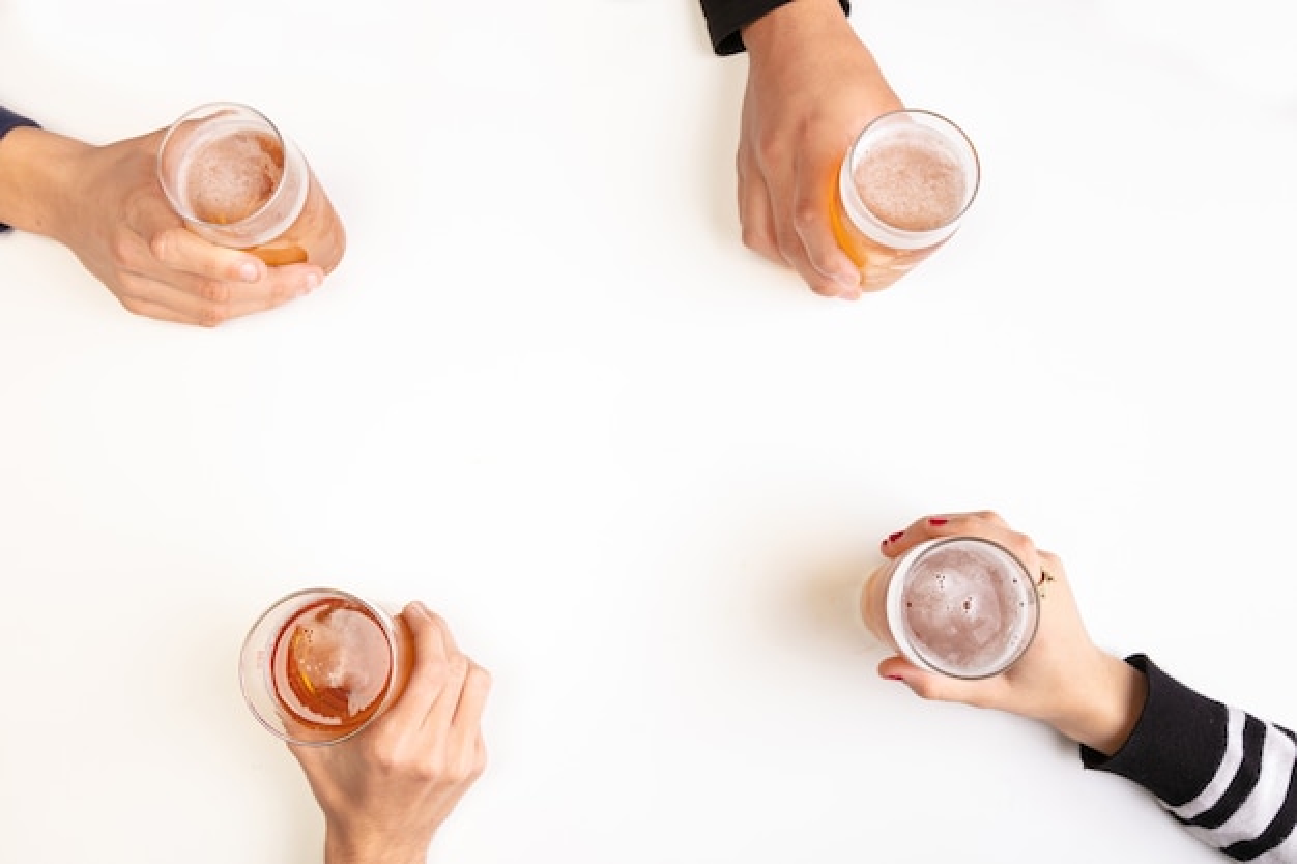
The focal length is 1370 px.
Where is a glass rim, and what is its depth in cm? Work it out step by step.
Position in the image: (262, 670)
Edge pixels: (243, 699), (394, 618)
Size in pixels = √((394 − 243)² + (699 − 618)²) = 171 px
Actual size ≈ 8.5 cm
Depth = focal length × actual size / size in pixels = 1370 × 8.5 / 171 = 68.1 cm
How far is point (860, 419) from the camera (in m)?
0.759
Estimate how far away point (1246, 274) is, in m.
0.779
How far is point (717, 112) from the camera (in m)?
0.792
